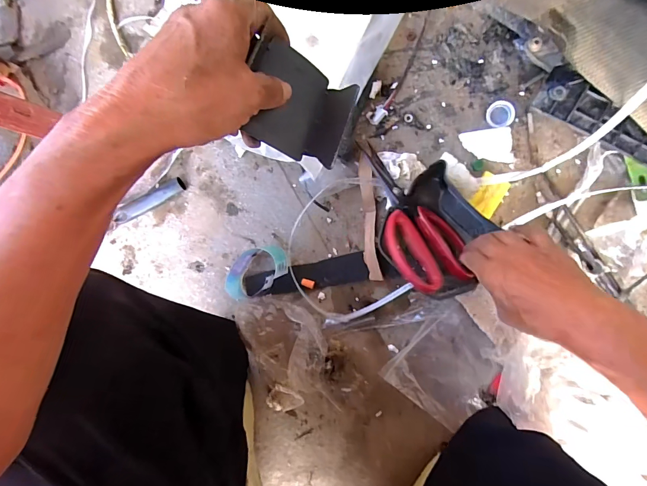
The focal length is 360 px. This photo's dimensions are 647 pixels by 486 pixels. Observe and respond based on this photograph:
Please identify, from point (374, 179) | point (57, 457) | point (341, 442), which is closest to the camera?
point (57, 457)

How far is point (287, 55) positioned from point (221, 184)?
0.289 metres

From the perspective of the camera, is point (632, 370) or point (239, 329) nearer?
point (632, 370)

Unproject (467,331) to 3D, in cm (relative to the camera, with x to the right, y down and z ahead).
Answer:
(18.9, 11.5, 47.5)

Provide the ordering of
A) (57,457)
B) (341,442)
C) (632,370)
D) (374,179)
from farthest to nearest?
1. (341,442)
2. (374,179)
3. (632,370)
4. (57,457)

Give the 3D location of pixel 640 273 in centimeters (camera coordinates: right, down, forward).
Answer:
(37.5, 3.6, 43.0)

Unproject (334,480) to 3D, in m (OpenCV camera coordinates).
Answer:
(0.016, 0.336, 0.515)

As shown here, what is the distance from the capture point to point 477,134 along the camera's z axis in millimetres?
459

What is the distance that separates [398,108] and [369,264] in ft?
0.681

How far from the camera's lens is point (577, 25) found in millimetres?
356

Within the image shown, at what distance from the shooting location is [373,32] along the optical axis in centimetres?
44.6

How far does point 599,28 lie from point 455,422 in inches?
18.52

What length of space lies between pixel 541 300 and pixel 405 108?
295mm

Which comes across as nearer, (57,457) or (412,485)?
(57,457)

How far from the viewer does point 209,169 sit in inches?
20.38

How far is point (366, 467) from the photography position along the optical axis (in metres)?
0.505

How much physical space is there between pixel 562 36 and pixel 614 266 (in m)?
0.279

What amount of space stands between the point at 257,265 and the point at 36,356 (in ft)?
1.116

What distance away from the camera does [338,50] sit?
0.467 m

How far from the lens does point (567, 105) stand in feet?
1.337

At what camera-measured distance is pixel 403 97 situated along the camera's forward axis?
47.5 centimetres

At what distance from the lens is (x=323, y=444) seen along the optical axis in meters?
0.515
